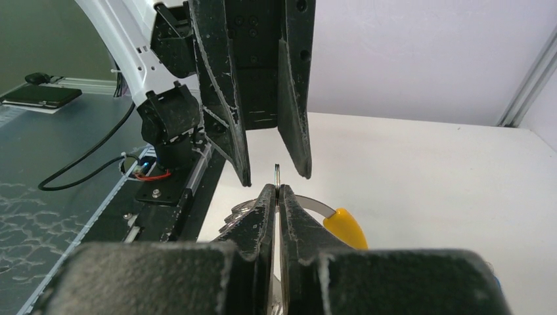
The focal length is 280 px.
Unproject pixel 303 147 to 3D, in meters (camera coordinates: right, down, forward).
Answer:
(0.014, -0.006, 0.173)

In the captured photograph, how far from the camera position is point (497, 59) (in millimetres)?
651

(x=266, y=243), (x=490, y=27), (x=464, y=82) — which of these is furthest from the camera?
(x=464, y=82)

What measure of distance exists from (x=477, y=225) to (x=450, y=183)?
9.6cm

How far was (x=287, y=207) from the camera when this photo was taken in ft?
0.35

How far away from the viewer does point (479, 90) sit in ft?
2.30

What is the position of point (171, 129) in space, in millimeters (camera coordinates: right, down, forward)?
(-168, -43, 432)

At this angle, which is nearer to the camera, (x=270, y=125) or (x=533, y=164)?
(x=270, y=125)

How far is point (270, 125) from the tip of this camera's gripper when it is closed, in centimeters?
9.5

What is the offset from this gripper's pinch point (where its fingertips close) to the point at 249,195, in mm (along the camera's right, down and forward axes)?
(-52, 47, 328)

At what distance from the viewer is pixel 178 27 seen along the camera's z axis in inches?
11.79

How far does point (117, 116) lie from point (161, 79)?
0.31 metres

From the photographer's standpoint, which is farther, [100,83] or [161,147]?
[100,83]

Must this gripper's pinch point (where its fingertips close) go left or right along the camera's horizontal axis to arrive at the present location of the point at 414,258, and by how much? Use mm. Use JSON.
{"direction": "right", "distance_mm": 17}

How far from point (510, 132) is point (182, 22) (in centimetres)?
74.4

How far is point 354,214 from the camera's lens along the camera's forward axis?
1.490 feet

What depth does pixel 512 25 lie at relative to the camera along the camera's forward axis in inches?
23.85

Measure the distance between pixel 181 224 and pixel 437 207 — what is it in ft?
1.37

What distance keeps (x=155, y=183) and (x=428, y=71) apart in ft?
2.16

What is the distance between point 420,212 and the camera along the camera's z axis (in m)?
0.46

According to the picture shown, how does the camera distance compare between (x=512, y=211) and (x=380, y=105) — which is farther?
(x=380, y=105)

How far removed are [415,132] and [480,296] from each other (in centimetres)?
68.7

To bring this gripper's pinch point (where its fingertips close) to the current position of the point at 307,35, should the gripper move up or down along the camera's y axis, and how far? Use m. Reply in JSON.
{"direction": "up", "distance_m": 0.098}

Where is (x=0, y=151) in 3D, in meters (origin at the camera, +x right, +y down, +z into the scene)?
(-0.541, -0.012, 0.540)

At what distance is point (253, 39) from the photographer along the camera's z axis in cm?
19.7

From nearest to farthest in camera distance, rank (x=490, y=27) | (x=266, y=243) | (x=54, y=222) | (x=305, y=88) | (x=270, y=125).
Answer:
(x=266, y=243) < (x=305, y=88) < (x=270, y=125) < (x=54, y=222) < (x=490, y=27)

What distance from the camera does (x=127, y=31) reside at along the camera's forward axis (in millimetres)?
388
